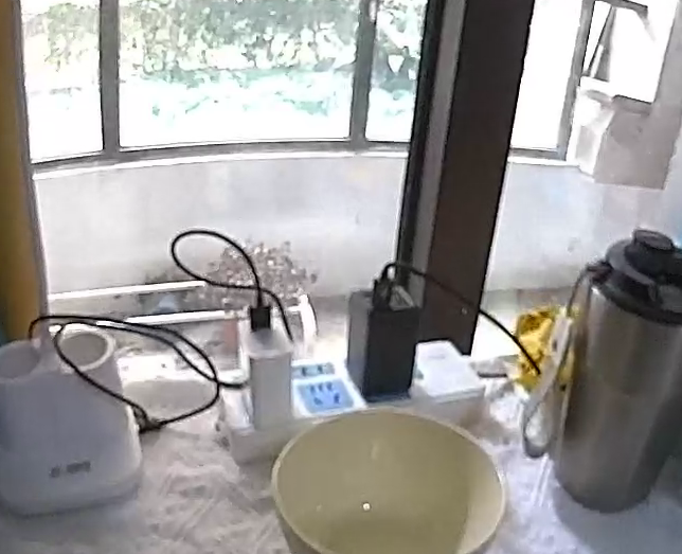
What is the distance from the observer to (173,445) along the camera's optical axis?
0.422 metres

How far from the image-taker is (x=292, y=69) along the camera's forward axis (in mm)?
1547

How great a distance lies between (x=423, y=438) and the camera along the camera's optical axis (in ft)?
1.174

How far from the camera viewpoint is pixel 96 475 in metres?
0.379

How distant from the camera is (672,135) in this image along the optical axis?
2105mm

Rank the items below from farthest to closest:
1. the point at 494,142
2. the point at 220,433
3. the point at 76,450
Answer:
the point at 494,142, the point at 220,433, the point at 76,450

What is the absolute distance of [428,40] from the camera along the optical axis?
0.541 metres

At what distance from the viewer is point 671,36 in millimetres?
1929

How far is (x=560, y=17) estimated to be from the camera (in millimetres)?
2052

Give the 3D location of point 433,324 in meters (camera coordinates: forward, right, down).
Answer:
(0.614, 0.088, 0.045)

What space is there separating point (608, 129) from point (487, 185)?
5.738 ft

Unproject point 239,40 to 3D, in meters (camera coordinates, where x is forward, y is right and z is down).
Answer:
(1.484, -0.247, -0.575)

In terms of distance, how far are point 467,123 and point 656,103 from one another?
186.1cm

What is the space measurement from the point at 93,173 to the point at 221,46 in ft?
1.386

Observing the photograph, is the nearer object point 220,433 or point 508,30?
point 220,433

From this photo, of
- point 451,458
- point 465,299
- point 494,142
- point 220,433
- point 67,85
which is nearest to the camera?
point 451,458

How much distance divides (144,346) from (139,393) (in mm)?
59

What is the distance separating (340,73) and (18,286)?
1.279 meters

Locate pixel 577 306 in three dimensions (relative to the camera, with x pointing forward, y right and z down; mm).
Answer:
(361, 137, 14)

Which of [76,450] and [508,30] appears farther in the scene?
[508,30]

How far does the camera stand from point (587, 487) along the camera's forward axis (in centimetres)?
37.9

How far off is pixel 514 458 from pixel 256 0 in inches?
52.31
